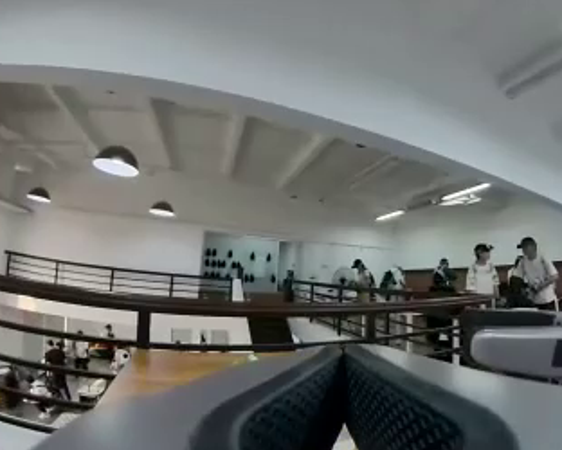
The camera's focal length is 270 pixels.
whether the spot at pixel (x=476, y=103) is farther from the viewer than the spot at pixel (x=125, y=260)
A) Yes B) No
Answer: B) No
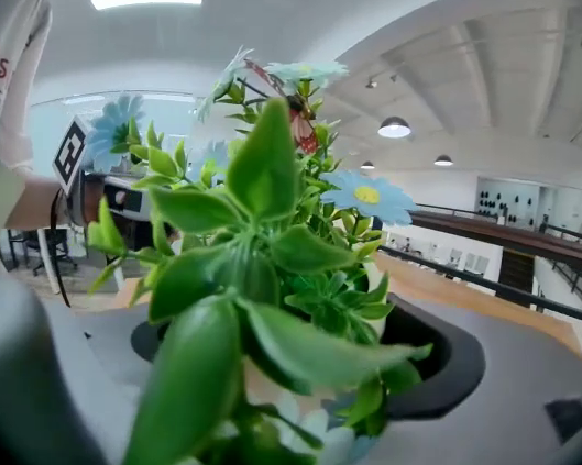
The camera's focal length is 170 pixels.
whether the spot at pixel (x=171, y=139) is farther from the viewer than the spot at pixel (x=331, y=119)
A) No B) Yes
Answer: A) No
